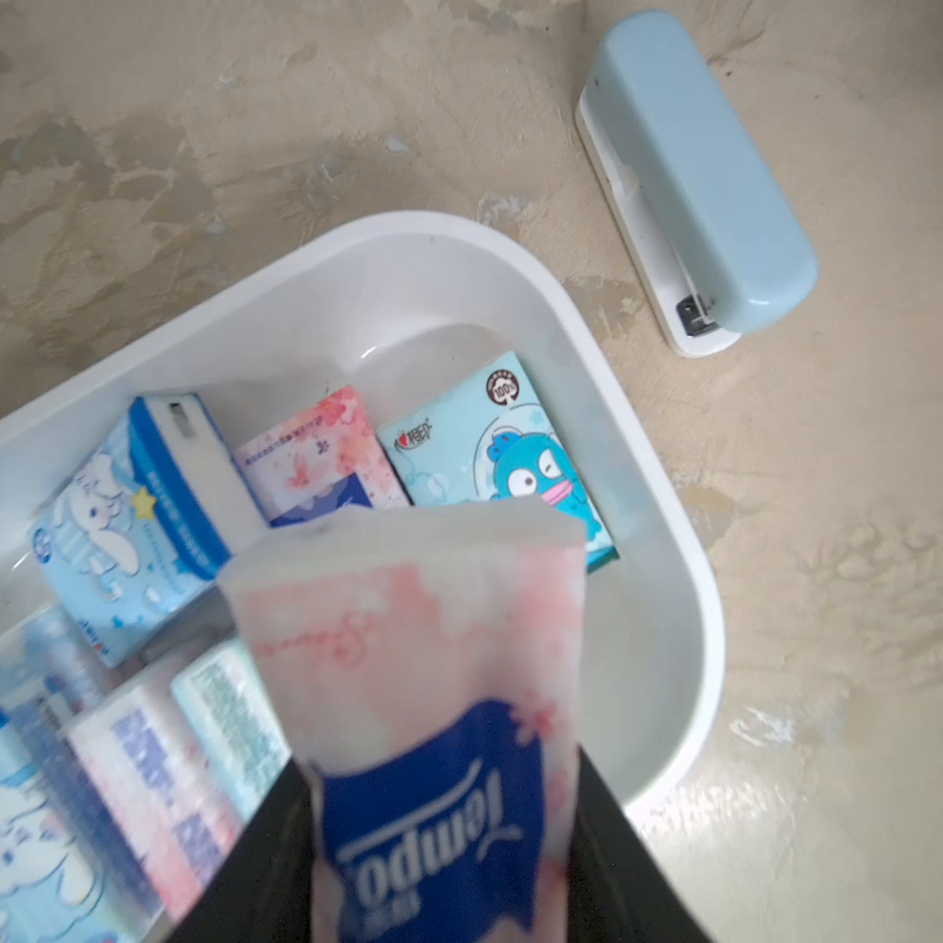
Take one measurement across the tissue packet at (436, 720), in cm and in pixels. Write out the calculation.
Physical size ≈ 3.8 cm
Opposite edges: (280, 720), (577, 720)
Size in the image = 577 − 280 = 297 px
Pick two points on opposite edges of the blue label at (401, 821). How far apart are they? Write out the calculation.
Physical size ≈ 2.9 cm
Opposite edges: (321, 821), (543, 821)
Size in the image = 543 − 321 = 222 px
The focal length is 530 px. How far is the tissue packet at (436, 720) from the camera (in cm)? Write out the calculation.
Distance = focal length × physical size / size in the image = 530 × 3.8 / 297 = 6.8 cm
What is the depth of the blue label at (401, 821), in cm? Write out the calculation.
Distance = focal length × physical size / size in the image = 530 × 2.9 / 222 = 6.9 cm
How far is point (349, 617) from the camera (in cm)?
6.6
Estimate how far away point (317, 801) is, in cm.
6.9
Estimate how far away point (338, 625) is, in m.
0.066
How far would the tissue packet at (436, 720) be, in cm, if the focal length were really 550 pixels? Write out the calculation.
Distance = focal length × physical size / size in the image = 550 × 3.8 / 297 = 7.0 cm
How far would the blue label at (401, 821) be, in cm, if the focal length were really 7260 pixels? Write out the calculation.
Distance = focal length × physical size / size in the image = 7260 × 2.9 / 222 = 94.8 cm
